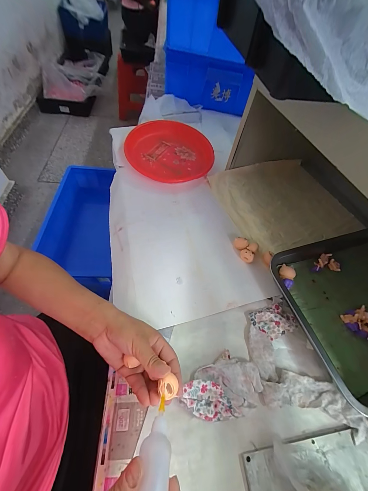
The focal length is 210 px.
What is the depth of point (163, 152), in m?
0.56
